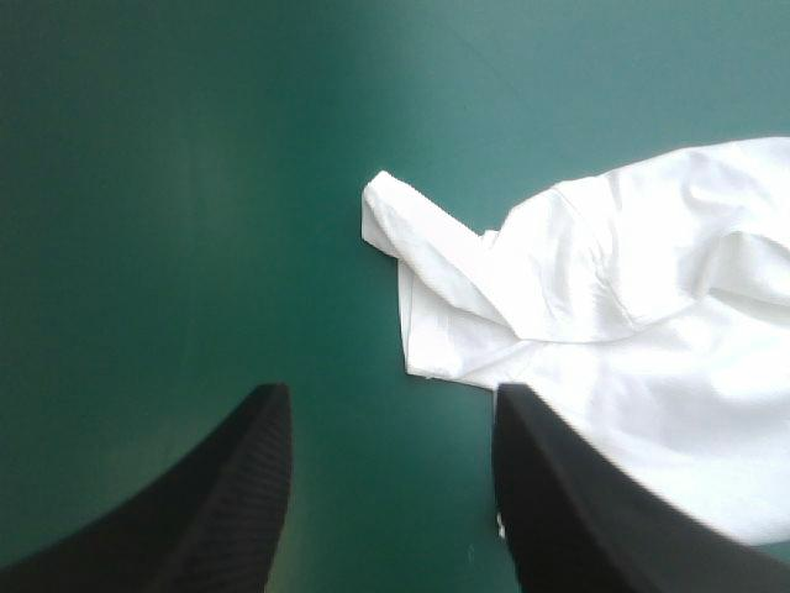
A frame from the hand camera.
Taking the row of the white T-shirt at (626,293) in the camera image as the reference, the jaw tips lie below it.
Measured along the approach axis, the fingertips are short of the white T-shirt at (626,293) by 0.225 m.
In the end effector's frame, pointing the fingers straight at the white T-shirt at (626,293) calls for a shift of 0.137 m right and 0.069 m down.
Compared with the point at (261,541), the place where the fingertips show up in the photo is higher.
